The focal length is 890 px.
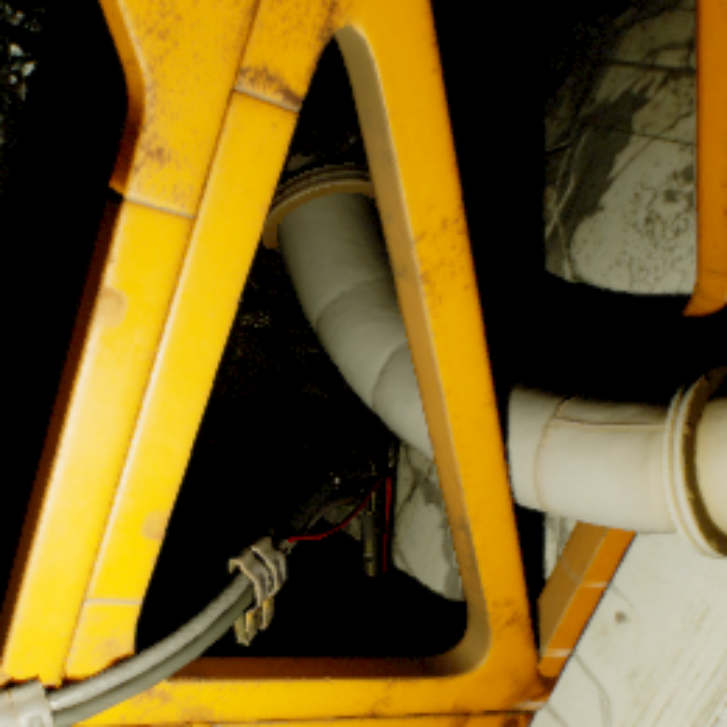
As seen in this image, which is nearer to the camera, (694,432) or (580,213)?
(694,432)

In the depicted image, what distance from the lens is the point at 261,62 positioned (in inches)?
91.8

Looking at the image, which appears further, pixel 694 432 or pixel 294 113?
pixel 694 432

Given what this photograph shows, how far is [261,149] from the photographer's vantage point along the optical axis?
241 cm

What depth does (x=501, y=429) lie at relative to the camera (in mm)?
3432

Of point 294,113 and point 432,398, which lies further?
point 432,398

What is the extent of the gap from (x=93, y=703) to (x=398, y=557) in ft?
8.59

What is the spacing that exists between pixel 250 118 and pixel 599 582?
257cm

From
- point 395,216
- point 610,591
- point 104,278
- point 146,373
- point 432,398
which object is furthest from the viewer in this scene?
point 610,591

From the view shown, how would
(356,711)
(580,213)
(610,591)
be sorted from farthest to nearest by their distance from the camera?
1. (580,213)
2. (610,591)
3. (356,711)

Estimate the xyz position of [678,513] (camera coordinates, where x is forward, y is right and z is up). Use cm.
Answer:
(291, 95, -48)

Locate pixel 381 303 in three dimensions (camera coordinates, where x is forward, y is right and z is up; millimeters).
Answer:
(4028, 55, 240)

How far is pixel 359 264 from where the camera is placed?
4158mm

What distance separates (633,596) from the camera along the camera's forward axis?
153 inches

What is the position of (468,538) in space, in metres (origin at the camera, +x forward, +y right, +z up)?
(3.44, 0.38, -0.68)

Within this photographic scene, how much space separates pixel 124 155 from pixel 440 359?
1.21m

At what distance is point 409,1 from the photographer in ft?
8.19

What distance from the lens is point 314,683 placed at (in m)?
3.26

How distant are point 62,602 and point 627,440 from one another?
74.7 inches

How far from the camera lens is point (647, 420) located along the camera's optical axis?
3.10m

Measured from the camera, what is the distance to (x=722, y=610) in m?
3.58

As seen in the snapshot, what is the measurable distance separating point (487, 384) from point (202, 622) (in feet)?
4.13

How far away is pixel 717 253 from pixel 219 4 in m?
2.18
